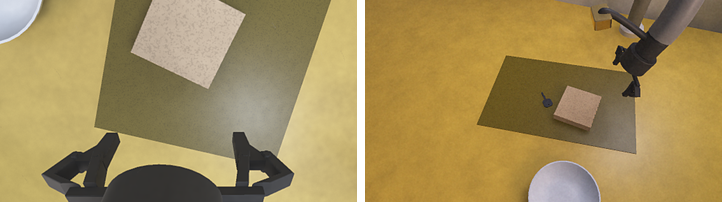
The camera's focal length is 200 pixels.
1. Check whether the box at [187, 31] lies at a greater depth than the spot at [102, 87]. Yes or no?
no
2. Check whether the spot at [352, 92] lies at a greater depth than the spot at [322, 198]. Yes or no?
no
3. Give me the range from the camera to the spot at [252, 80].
279 millimeters
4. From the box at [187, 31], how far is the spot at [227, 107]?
126 millimeters
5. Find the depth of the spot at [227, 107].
295 millimeters
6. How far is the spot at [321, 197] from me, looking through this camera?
320 millimeters
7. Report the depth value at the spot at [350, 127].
282 millimeters
